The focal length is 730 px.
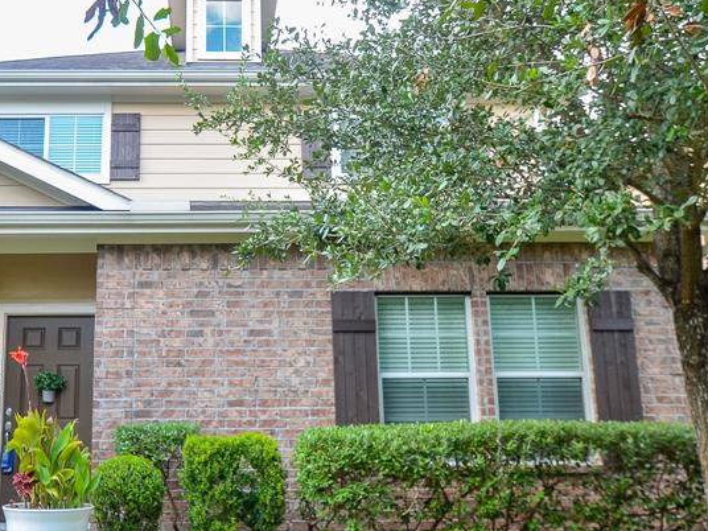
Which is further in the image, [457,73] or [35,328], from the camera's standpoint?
[35,328]

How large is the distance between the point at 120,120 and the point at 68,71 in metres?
0.86

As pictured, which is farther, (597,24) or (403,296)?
(403,296)

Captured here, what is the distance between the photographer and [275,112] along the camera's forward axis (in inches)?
227

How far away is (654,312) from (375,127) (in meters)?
3.97

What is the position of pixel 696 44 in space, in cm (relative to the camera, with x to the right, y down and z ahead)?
(169, -112, 408)

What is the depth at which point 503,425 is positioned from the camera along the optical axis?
5.85m

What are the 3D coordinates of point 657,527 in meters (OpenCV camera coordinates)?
(2.34, 2.08, 6.26)

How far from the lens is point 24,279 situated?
24.3 feet

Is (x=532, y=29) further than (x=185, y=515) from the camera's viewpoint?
No

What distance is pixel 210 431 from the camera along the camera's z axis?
6429mm

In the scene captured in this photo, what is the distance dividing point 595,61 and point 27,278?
587 cm

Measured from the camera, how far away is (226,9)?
9.75 metres

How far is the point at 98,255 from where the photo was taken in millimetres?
6676

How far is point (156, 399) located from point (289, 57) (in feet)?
10.4

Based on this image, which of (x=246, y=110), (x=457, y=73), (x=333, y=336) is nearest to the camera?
(x=457, y=73)

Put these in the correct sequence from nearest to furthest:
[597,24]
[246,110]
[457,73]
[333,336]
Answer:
[597,24] < [457,73] < [246,110] < [333,336]

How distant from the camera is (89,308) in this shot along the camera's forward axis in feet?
24.4

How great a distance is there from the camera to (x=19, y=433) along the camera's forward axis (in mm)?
4672

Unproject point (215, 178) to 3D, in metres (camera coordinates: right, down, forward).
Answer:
(-1.69, -1.05, 8.75)

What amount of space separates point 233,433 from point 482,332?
2533mm

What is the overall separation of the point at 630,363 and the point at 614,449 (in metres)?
1.55

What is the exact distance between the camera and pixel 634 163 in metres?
4.25
